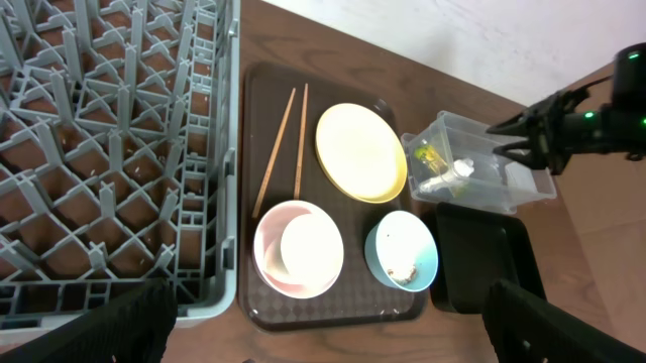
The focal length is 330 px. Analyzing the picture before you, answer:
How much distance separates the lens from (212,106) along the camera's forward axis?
433mm

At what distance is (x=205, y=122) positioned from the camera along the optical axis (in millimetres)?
437

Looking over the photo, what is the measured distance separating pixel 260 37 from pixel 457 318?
22.92 inches

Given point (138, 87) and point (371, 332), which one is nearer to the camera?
point (138, 87)

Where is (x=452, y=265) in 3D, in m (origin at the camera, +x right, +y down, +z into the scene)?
(0.227, 0.150, 0.584)

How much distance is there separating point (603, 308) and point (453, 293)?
0.535 m

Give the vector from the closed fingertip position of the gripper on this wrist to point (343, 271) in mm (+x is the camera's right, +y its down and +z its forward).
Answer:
(27, 95, 375)

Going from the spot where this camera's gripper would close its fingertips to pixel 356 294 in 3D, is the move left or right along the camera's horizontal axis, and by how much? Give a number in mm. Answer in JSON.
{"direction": "right", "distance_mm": 45}

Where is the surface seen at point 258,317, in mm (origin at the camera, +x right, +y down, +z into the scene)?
(-79, 161, 388)

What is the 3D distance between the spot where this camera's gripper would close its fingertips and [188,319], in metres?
0.218

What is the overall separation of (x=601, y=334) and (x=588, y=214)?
3.385 ft

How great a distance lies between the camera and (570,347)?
0.063 m

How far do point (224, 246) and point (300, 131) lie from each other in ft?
0.837

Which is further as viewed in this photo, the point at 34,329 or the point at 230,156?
the point at 230,156

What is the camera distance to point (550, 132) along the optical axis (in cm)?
43.6

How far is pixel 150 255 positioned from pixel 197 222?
0.205 ft

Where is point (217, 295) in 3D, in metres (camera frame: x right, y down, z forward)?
(-0.100, 0.106, 0.303)

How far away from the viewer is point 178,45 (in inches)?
17.98

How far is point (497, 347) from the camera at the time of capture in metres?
0.088

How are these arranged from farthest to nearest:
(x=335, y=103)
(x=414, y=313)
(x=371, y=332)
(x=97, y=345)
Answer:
(x=335, y=103)
(x=414, y=313)
(x=371, y=332)
(x=97, y=345)

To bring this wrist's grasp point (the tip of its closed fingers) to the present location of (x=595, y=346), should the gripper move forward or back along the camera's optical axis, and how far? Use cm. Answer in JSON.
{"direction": "back", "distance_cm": 3.7}

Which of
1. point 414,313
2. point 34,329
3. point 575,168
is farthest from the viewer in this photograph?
point 575,168

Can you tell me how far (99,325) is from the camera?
0.069 m

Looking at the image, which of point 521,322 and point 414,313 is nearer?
point 521,322

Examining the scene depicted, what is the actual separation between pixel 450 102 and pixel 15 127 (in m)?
0.782

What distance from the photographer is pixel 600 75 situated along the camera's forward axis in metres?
0.861

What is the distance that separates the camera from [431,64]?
2.598ft
